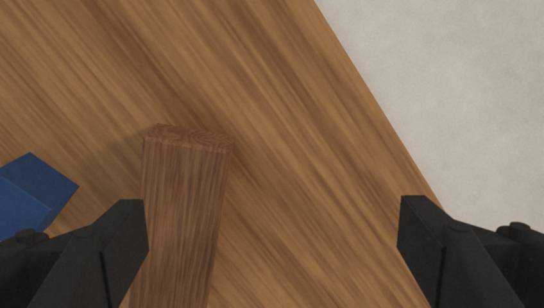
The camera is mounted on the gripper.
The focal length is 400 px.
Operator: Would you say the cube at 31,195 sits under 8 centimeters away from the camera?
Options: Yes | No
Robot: No
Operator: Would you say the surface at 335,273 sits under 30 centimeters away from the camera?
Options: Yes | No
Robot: Yes
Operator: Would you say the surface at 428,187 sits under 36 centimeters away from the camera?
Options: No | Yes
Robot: Yes
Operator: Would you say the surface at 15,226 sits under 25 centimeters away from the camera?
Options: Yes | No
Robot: Yes
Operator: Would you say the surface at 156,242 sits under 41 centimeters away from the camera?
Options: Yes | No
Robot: Yes
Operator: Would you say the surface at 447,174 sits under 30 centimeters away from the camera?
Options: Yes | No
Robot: Yes
